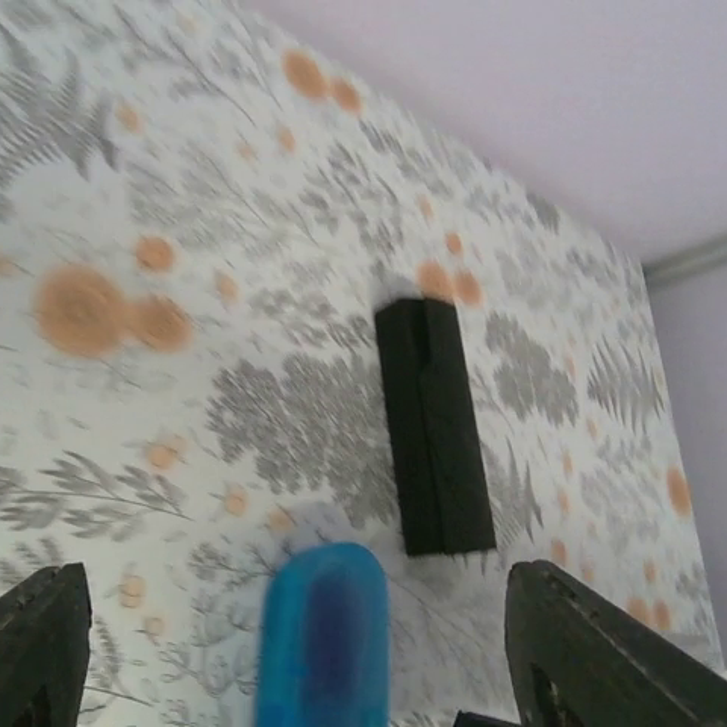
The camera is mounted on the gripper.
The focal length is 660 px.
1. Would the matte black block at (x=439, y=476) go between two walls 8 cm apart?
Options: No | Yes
Yes
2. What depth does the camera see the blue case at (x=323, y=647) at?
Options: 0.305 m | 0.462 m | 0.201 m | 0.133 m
0.305 m
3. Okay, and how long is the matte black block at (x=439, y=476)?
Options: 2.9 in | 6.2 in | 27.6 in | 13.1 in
6.2 in
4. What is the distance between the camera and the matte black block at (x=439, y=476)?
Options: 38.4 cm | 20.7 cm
38.4 cm
